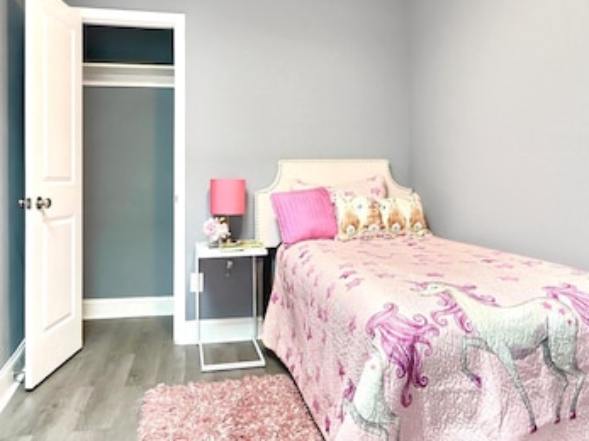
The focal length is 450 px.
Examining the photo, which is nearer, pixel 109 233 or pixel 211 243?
pixel 211 243

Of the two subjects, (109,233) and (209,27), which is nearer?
(209,27)

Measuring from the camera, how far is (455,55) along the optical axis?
2702 millimetres

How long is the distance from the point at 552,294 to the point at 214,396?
161 centimetres

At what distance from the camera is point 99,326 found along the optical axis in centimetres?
343

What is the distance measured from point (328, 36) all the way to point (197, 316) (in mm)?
2138

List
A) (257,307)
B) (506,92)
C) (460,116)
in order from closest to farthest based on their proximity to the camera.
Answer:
(506,92)
(460,116)
(257,307)

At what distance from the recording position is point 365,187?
3.09m

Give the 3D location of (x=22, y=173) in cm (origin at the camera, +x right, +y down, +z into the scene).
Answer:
(-158, -28, 255)

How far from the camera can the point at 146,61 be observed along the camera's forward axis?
12.0ft

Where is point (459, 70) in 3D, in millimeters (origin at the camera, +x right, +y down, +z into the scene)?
(1002, -925, 2676)

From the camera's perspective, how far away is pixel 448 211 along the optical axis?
2.88 m

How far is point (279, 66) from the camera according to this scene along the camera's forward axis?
3.09 metres

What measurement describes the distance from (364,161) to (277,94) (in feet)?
2.59

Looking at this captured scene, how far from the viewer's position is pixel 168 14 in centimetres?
289

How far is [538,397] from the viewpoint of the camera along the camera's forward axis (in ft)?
4.54

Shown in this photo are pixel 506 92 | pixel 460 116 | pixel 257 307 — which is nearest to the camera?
pixel 506 92

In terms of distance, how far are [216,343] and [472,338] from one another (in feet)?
7.08

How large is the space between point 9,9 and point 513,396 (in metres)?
2.89

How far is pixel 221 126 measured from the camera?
3.04 meters

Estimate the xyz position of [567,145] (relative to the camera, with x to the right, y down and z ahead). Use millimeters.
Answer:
(1171, -333, 1926)

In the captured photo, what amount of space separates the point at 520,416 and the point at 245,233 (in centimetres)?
211

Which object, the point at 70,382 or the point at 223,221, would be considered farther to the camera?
the point at 223,221
